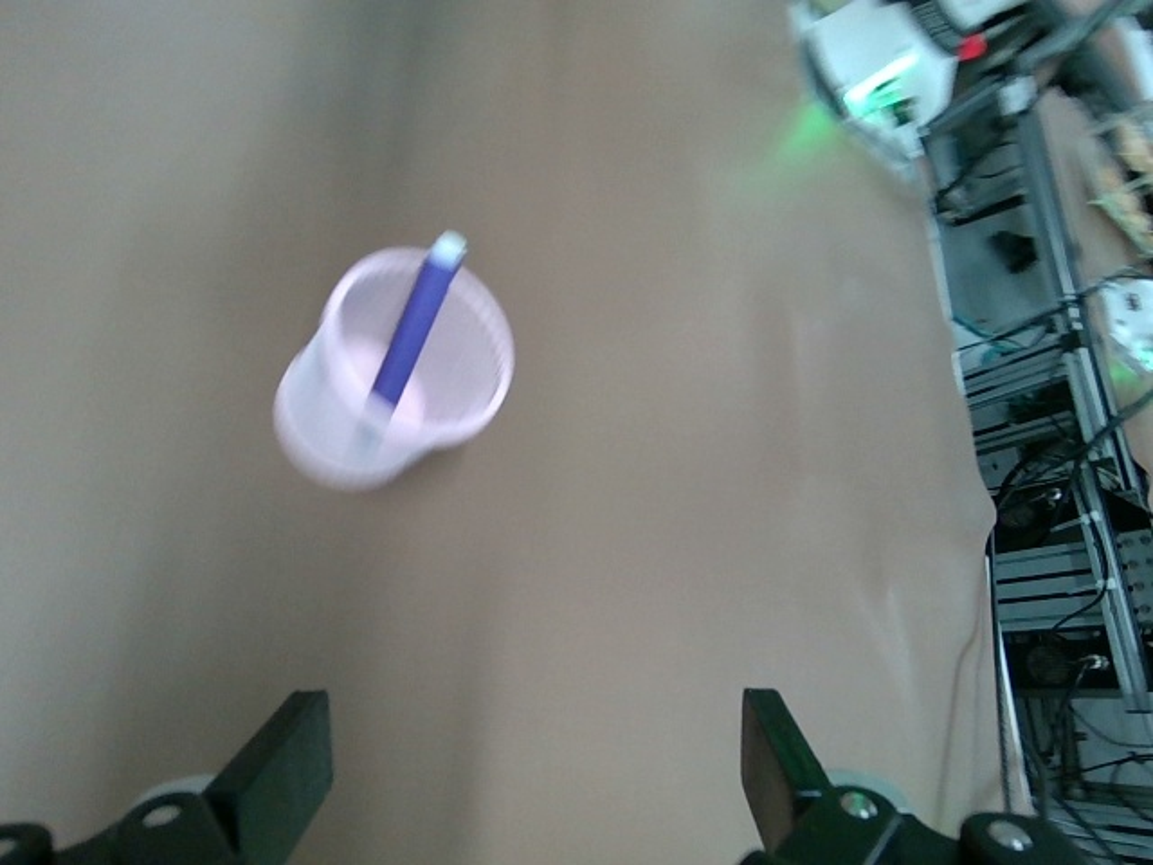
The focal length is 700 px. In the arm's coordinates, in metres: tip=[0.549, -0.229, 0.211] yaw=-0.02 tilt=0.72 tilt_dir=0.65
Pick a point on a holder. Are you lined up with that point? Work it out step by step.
Holder: at (343, 451)
Where the gripper would land if it went straight down: (301, 697)
Error right in the image ≈ 0.000 m
Error up in the image ≈ 0.117 m
Image right, in the arm's axes = (cos(yaw), sin(yaw)) = (cos(-0.02), sin(-0.02)) = (1.000, -0.020)
Image up, in the arm's axes = (-sin(yaw), cos(yaw)) = (0.020, 1.000)
Move = error right × image right + error up × image up = 0.000 × (1.000, -0.020) + 0.117 × (0.020, 1.000) = (0.002, 0.117) m
Target = tip + move = (0.549, -0.229) + (0.002, 0.117) = (0.551, -0.112) m
Length of the move = √(0.002² + 0.117²) = 0.117 m
Lined up (within 0.02 m)? 0.117 ≥ 0.02, so no
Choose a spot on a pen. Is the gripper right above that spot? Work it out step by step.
Pen: at (411, 334)
Where the gripper would land if it went straight down: (301, 697)
Error right in the image ≈ 0.003 m
Error up in the image ≈ 0.148 m
Image right, in the arm's axes = (cos(yaw), sin(yaw)) = (cos(-0.02), sin(-0.02)) = (1.000, -0.020)
Image up, in the arm's axes = (-sin(yaw), cos(yaw)) = (0.020, 1.000)
Move = error right × image right + error up × image up = 0.003 × (1.000, -0.020) + 0.148 × (0.020, 1.000) = (0.006, 0.148) m
Target = tip + move = (0.549, -0.229) + (0.006, 0.148) = (0.555, -0.081) m
Length of the move = √(0.006² + 0.148²) = 0.148 m
Lined up (within 0.02 m)? 0.148 ≥ 0.02, so no
